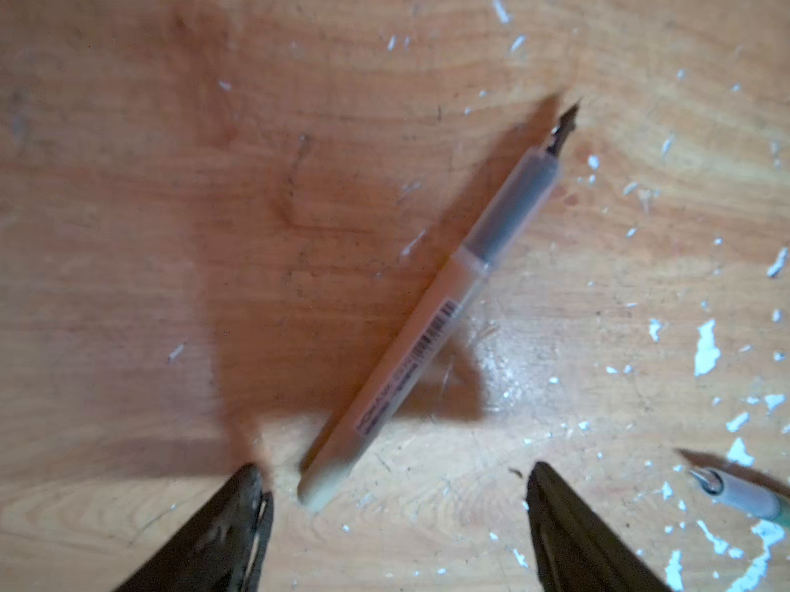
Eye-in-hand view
How long is the beige pen located at <405, 342> (inches)? about 5.1 in
Quick check: width of the beige pen located at <405, 342> (inches)? about 0.4 in
distance camera the table located at <58, 259>
Measure in inches. about 3.1 in
